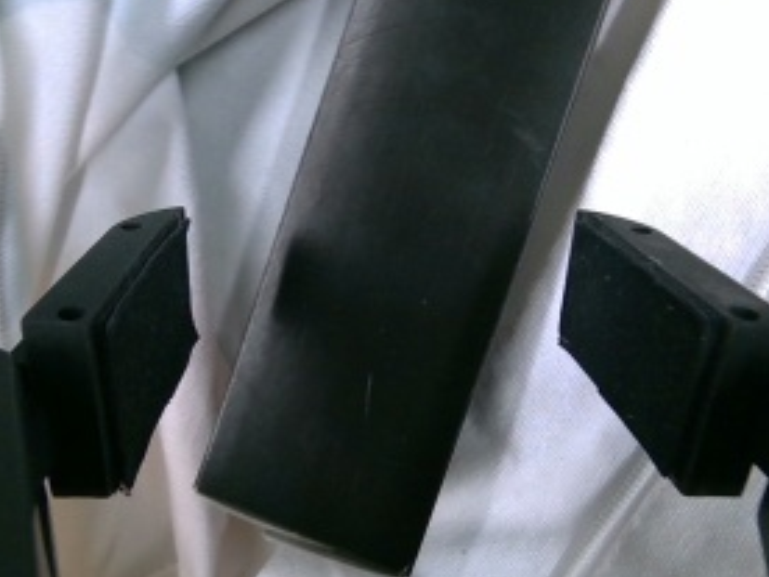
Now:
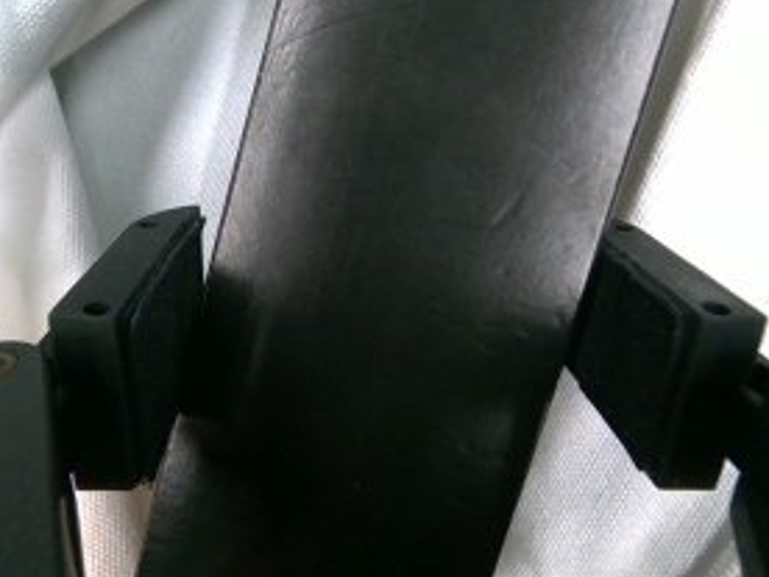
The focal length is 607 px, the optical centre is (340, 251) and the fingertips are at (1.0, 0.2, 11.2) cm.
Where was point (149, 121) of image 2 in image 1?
[240, 111]
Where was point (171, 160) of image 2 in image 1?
[253, 141]
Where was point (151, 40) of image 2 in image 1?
[245, 54]
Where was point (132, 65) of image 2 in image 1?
[229, 71]
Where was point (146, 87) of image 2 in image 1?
[239, 87]
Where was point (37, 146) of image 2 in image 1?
[163, 122]
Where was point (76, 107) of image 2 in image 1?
[186, 100]
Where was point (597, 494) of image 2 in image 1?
[562, 395]
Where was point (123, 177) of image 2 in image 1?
[215, 153]
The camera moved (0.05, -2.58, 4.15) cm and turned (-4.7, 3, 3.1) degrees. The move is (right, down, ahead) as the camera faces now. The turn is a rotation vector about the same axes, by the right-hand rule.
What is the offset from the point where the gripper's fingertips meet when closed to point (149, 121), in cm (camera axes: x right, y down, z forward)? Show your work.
In image 1: (240, 111)
Lens distortion: small
Corrected for the turn = (240, 111) rotated by (4.7, -3, -3.1) degrees = (195, 62)
Parallax in y = 62 − 121 = -59 px
Pixels from centre = 62 − 251 = -189 px
Depth = (focal length × move down − pixels from centre × move ahead) / parallax = (607 × (-2.58) − (-189) × 4.15) / (-59) = (-1566.06 − (-784.35)) / (-59) = -781.71 / (-59) = 13.2 cm
Right of the camera = (x − centre x) × depth / focal length = (149 − 340) × 13.2 / 607 = -4.2 cm
Down from the camera = (y − centre y) × depth / focal length = (121 − 251) × 13.2 / 607 = -2.8 cm
From the fingertips = (right, down, depth) − fingertips = (-4.2, -2.8, 13.2) − (1.0, 0.2, 11.2) = (-5.2, -3.0, 2.0) cm
Between the fingers? no
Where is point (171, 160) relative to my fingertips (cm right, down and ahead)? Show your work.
In image 1: (253, 141)
Lens distortion: small
Corrected for the turn = (253, 141) rotated by (4.7, -3, -3.1) degrees = (211, 93)
Parallax in y = 93 − 160 = -67 px
Pixels from centre = 93 − 251 = -158 px
Depth = (focal length × move down − pixels from centre × move ahead) / parallax = (607 × (-2.58) − (-158) × 4.15) / (-67) = (-1566.06 − (-655.7)) / (-67) = -910.36 / (-67) = 13.6 cm
Right of the camera = (x − centre x) × depth / focal length = (171 − 340) × 13.6 / 607 = -3.8 cm
Down from the camera = (y − centre y) × depth / focal length = (160 − 251) × 13.6 / 607 = -2.0 cm
From the fingertips = (right, down, depth) − fingertips = (-3.8, -2.0, 13.6) − (1.0, 0.2, 11.2) = (-4.8, -2.2, 2.4) cm
Between the fingers? no
